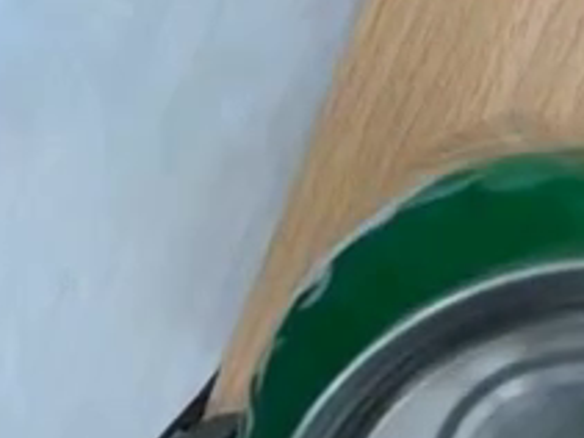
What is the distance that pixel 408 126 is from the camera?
0.19 metres

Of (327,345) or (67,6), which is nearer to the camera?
(327,345)

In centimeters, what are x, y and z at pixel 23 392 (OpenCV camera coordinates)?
(-7.3, 4.9, 26.7)

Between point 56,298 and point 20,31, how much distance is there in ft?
0.23

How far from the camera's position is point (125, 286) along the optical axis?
25.8 centimetres

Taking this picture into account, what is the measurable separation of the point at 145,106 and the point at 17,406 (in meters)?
0.09

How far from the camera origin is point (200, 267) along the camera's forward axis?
253mm

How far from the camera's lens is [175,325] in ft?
0.84

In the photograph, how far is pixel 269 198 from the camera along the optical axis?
247mm

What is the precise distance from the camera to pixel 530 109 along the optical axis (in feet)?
0.59

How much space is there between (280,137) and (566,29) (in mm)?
90

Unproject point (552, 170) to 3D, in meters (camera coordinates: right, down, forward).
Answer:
(0.025, -0.005, 0.086)

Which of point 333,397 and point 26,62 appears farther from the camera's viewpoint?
point 26,62

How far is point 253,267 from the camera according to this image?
0.25 meters

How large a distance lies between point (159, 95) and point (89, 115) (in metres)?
0.02

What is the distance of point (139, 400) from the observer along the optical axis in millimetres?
260

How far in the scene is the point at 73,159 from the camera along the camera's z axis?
25.7 cm

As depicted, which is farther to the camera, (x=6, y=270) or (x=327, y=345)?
(x=6, y=270)

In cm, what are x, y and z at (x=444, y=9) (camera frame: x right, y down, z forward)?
(3.1, -4.1, 18.2)

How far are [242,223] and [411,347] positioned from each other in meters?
0.18

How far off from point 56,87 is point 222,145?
4.5cm
